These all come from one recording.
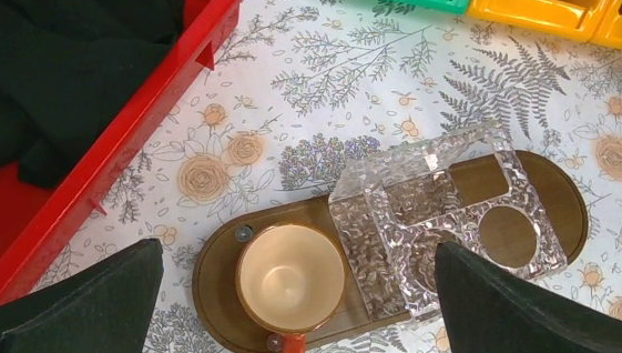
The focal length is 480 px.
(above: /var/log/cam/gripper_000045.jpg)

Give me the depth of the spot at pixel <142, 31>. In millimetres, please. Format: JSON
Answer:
{"answer_mm": 348}
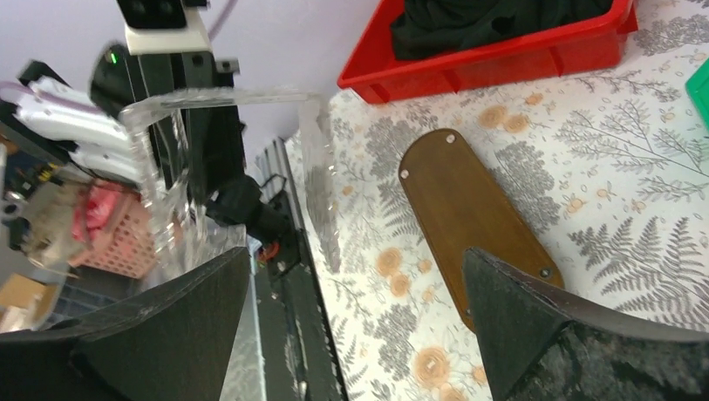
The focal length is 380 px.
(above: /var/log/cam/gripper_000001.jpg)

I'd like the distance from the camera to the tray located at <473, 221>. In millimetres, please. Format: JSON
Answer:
{"answer_mm": 408}
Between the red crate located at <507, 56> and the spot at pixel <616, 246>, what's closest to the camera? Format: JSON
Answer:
{"answer": "spot at pixel <616, 246>"}
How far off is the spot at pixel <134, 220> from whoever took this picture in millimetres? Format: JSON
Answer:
{"answer_mm": 903}
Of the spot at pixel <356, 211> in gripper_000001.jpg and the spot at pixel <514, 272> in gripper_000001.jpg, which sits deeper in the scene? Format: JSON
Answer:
{"answer": "spot at pixel <356, 211> in gripper_000001.jpg"}
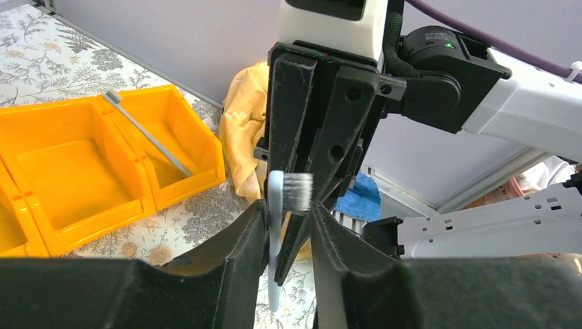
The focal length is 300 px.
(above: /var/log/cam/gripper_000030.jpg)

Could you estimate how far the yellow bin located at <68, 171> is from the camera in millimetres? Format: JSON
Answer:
{"answer_mm": 406}
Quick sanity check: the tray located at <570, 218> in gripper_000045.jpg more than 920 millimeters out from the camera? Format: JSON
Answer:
{"answer": false}
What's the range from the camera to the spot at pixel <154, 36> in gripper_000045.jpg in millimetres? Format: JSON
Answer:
{"answer_mm": 349}
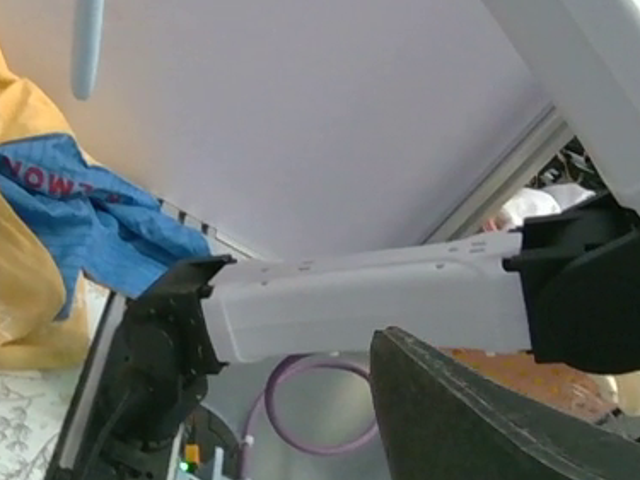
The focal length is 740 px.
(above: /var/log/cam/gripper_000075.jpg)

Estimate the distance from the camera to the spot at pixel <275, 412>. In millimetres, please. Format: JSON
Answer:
{"answer_mm": 680}
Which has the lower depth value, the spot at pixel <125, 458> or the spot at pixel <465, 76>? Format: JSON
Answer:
{"answer": "spot at pixel <125, 458>"}
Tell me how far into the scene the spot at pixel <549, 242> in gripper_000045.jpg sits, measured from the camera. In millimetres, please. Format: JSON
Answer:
{"answer_mm": 273}
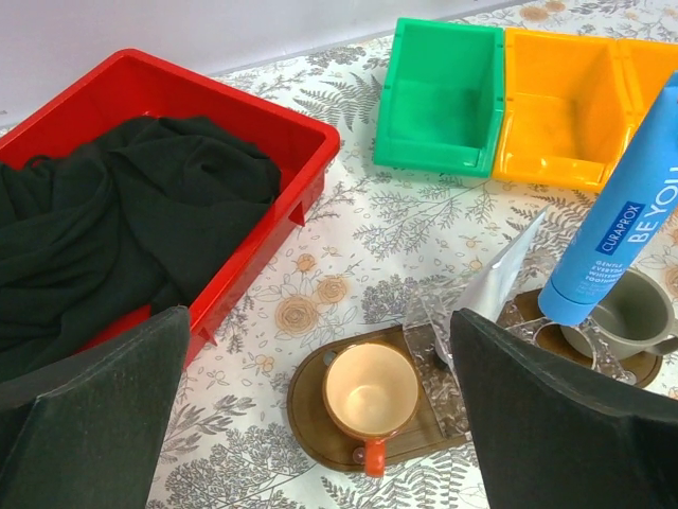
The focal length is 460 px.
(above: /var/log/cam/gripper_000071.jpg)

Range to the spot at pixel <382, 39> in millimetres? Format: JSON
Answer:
{"answer_mm": 639}
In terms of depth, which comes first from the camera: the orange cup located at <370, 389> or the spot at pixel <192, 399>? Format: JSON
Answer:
{"answer": "orange cup located at <370, 389>"}
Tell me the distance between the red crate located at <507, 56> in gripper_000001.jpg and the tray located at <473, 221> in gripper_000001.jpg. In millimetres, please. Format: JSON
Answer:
{"answer_mm": 215}
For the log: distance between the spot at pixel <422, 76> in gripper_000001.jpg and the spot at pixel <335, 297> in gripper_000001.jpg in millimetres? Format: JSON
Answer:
{"answer_mm": 343}
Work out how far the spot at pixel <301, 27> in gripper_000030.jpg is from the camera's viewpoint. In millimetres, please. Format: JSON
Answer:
{"answer_mm": 157}
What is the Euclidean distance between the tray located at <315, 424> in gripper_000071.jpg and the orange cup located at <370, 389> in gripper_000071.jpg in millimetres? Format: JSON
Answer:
{"answer_mm": 61}
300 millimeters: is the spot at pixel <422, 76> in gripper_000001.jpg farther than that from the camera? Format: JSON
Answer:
{"answer": true}
